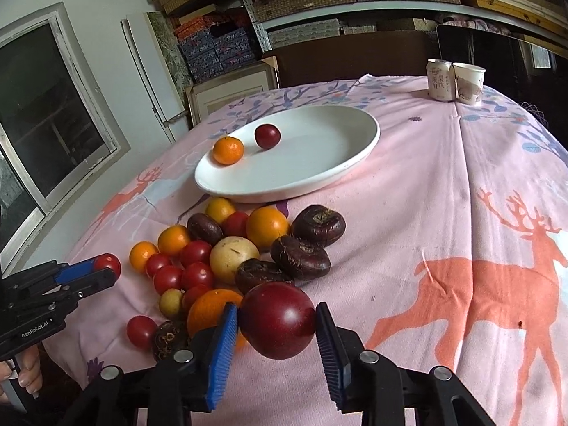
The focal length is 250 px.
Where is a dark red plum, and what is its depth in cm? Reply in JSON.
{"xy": [278, 327], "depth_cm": 10.9}
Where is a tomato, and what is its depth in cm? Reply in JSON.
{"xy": [108, 262], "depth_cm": 19.7}
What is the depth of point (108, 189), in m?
1.124
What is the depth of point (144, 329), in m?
0.175
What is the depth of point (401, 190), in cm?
23.6
